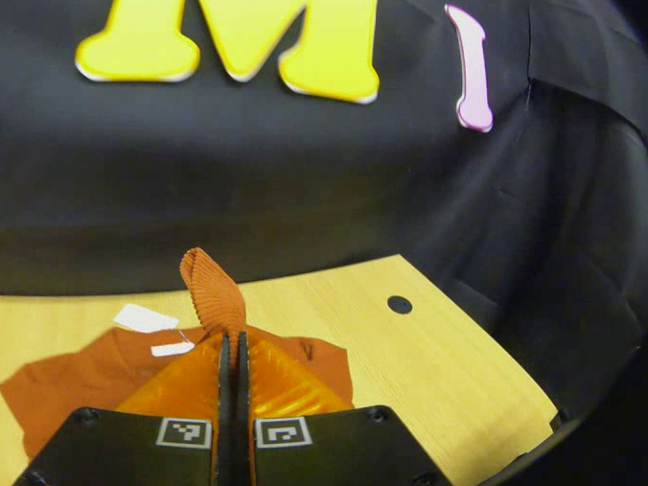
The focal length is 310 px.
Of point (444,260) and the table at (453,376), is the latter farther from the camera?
no
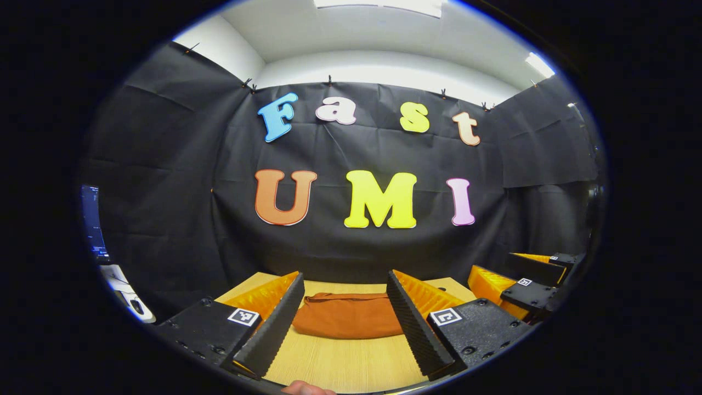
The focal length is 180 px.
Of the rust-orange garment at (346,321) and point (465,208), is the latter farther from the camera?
yes
